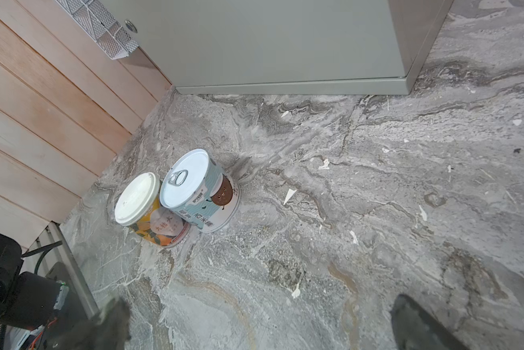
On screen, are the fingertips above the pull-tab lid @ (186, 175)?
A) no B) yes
A
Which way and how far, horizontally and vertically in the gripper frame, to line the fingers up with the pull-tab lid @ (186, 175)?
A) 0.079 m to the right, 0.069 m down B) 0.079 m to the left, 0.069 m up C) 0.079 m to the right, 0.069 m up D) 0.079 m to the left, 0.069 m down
D
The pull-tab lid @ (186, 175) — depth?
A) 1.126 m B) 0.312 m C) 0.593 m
B
